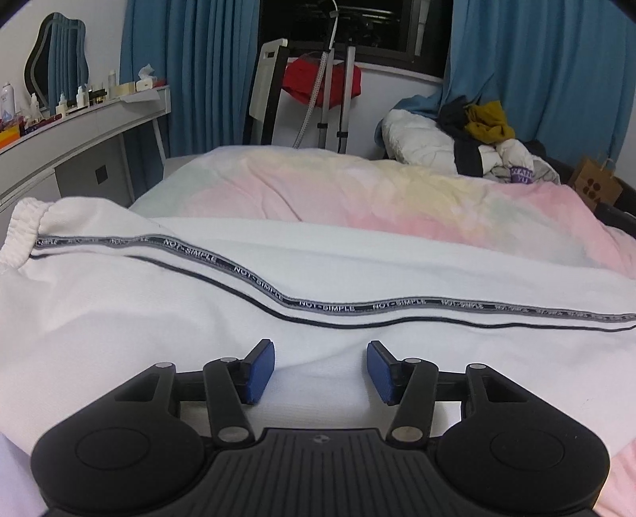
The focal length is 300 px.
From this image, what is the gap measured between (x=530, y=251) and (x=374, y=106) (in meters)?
1.282

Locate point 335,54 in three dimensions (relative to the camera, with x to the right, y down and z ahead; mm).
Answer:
(73, -982, 1101)

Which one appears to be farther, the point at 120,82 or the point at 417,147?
the point at 120,82

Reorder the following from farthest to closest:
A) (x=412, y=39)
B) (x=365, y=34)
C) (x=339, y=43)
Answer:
1. (x=412, y=39)
2. (x=339, y=43)
3. (x=365, y=34)

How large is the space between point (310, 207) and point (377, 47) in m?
1.467

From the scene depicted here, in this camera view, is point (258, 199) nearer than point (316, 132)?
Yes

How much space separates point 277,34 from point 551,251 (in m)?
1.666

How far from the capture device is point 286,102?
1.355 metres

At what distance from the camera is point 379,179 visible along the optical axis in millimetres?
479

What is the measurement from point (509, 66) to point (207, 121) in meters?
1.672

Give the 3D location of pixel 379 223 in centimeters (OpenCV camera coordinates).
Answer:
(7.6, -5.9, 37.7)

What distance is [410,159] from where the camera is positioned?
971 mm

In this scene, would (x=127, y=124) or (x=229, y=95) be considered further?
(x=229, y=95)

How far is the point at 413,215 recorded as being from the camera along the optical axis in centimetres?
40.5

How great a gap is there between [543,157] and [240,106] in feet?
4.958

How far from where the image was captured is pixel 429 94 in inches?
49.76

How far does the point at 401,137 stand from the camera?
102.8 cm

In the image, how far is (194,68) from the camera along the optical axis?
125.7 cm

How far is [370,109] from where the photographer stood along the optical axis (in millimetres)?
1372

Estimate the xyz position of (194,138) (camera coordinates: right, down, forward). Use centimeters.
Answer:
(-72.0, -74.9, 147.9)

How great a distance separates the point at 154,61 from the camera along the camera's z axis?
3.951 ft

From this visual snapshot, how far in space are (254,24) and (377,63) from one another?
67.3 centimetres

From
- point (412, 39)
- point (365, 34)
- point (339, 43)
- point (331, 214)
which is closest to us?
point (331, 214)
